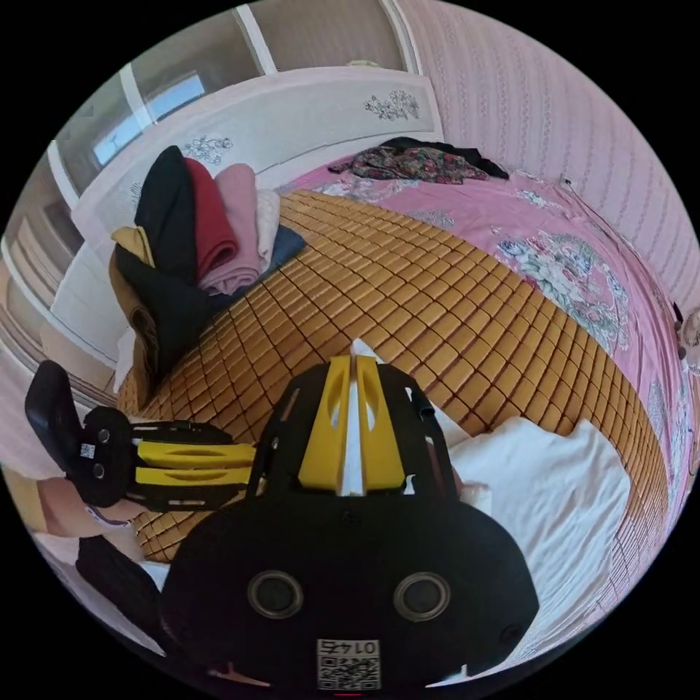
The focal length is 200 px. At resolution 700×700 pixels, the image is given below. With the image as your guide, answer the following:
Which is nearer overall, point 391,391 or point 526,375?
point 391,391

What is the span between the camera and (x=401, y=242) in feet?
0.969

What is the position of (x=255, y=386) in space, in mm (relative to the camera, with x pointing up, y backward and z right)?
(-34, -220, -109)

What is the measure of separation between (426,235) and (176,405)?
0.475 meters

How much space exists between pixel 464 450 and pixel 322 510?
0.149m

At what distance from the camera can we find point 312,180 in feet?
1.850

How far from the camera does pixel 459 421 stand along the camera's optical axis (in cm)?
16.6

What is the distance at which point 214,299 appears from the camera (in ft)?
0.882

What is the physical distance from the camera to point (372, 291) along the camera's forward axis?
0.829 feet

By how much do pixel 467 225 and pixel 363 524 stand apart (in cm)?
44.7

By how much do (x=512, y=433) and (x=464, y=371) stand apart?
3.03 inches

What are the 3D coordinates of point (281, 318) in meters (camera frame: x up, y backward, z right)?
(0.051, -0.259, -0.092)

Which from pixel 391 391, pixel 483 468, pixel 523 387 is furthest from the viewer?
pixel 523 387

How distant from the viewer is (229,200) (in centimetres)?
23.0

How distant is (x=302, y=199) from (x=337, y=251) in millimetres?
341

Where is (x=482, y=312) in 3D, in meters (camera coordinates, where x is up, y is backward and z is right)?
(0.053, -0.213, 0.159)

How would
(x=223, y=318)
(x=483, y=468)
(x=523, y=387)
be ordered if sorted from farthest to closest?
(x=223, y=318)
(x=523, y=387)
(x=483, y=468)

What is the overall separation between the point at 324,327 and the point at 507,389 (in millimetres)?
212

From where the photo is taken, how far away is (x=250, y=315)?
27.7 centimetres

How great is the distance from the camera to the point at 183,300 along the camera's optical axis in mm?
199

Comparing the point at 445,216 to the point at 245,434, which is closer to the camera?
the point at 245,434

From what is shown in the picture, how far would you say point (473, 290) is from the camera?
0.753 ft
